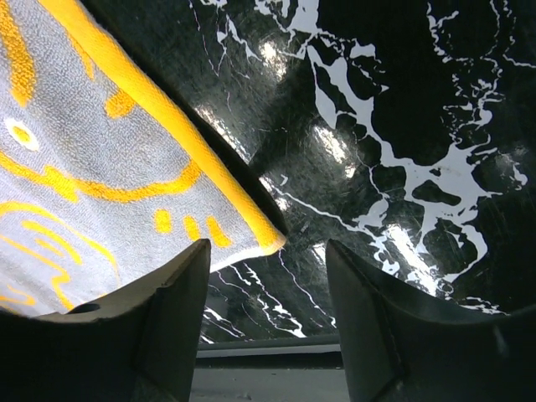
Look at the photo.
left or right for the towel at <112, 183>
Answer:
Pretty sure it's left.
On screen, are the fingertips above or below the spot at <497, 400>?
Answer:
In the shot, the fingertips are above the spot at <497, 400>.
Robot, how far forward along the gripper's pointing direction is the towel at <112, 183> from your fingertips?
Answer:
It's 46 mm.
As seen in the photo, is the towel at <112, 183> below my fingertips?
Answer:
No.
